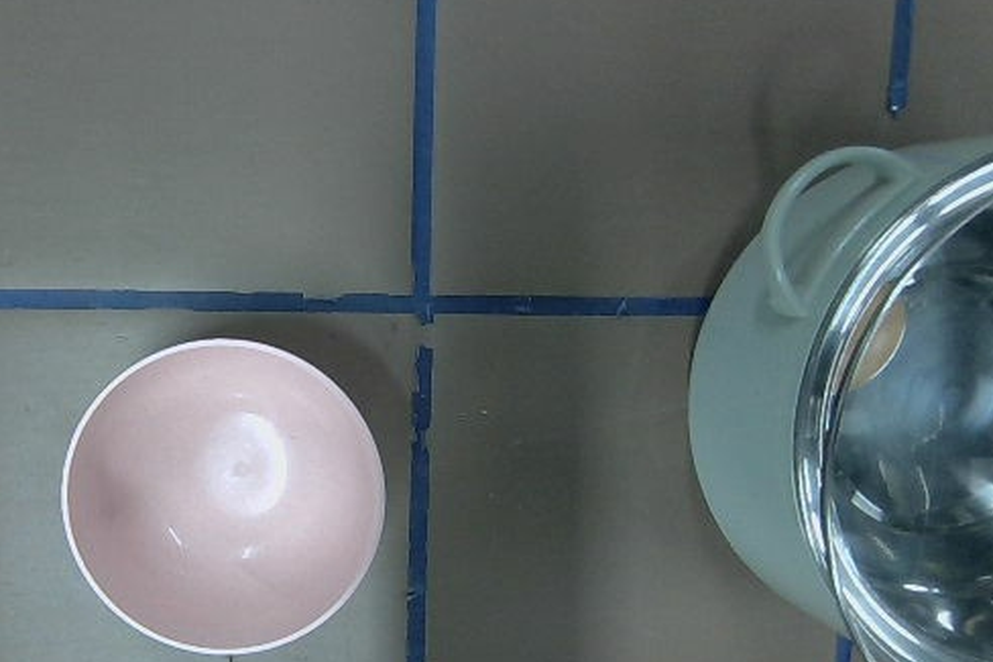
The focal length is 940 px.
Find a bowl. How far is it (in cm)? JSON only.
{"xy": [222, 471], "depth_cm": 49.4}
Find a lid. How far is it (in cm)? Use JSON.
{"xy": [900, 426], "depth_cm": 46.9}
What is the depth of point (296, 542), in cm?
49.3
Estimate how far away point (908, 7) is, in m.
0.475
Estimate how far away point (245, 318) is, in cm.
49.0
